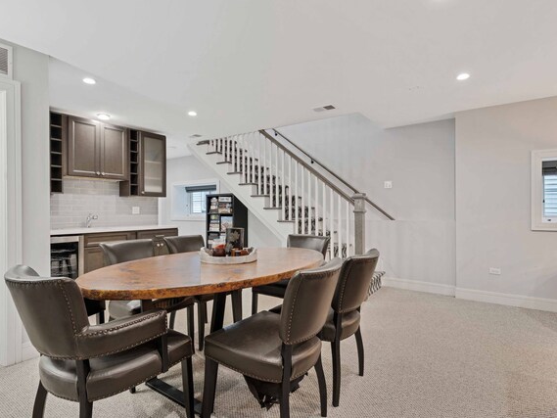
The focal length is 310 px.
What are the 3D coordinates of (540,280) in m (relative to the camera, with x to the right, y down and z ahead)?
(3.10, 0.84, 3.72)

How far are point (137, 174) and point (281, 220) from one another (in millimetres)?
2435

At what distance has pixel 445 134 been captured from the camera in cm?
454

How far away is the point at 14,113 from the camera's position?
7.97ft

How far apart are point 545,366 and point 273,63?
10.6ft

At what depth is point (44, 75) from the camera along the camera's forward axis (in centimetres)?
262

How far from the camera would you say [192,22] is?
207 centimetres

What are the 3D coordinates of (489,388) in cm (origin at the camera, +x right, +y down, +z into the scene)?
(141, 120, 211)

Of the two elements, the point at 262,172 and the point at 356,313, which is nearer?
the point at 356,313

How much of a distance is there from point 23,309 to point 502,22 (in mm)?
3145

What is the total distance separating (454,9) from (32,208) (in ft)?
11.2

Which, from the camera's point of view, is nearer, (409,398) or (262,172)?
(409,398)

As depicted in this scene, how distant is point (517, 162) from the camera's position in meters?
3.85

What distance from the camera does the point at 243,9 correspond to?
1954mm

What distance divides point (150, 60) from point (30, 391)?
8.38ft

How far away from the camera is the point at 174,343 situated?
157cm

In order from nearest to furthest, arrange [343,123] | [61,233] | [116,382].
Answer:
1. [116,382]
2. [61,233]
3. [343,123]

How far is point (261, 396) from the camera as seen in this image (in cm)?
165

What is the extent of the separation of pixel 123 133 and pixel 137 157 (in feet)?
1.32

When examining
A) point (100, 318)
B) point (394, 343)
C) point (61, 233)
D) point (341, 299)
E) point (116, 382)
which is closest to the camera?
point (116, 382)

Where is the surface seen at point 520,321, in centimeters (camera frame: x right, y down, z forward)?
(257, 120, 335)

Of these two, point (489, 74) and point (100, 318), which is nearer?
point (100, 318)

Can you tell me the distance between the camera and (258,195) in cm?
500
